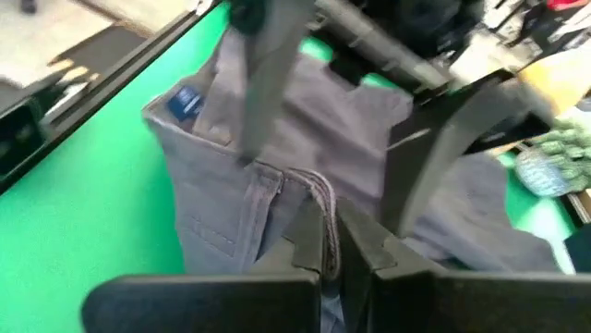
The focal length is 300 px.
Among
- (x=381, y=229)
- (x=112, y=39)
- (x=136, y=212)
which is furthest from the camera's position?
(x=112, y=39)

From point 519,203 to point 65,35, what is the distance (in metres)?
1.756

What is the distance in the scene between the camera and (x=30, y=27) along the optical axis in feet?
4.219

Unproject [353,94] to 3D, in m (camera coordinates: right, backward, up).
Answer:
(0.065, -0.325, 0.077)

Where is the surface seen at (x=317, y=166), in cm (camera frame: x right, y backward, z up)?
(2.4, -29.4, 0.1)

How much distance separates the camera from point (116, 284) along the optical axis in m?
0.036

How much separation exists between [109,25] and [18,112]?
1.653m

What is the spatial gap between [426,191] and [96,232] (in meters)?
0.213

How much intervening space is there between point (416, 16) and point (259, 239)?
0.409ft

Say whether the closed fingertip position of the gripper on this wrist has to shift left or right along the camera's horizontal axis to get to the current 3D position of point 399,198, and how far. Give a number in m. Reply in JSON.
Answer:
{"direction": "right", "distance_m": 0.038}

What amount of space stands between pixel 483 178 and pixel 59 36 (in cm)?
169.2

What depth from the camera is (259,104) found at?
123mm

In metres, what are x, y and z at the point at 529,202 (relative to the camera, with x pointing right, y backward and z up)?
(0.408, -0.513, -0.061)

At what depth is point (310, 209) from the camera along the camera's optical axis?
94 mm

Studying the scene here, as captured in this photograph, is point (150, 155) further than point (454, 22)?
Yes

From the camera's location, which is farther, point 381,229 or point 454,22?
point 454,22

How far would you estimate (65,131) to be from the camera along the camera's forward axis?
0.788 ft

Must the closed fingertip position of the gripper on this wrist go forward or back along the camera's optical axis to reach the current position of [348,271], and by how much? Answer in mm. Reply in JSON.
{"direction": "back", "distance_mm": 29}

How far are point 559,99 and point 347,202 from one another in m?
0.494

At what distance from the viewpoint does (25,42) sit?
1.230 m

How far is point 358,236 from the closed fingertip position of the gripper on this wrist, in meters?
0.035

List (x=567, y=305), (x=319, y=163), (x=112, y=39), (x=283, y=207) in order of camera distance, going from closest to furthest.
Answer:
1. (x=567, y=305)
2. (x=283, y=207)
3. (x=319, y=163)
4. (x=112, y=39)

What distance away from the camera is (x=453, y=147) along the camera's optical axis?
0.137 meters

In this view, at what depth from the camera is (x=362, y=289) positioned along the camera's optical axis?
0.224 feet

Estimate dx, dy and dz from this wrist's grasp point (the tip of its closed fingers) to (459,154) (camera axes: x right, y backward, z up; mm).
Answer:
(66, -28, 24)

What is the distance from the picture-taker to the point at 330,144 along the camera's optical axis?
12.14 inches

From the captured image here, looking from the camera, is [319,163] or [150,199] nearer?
[150,199]
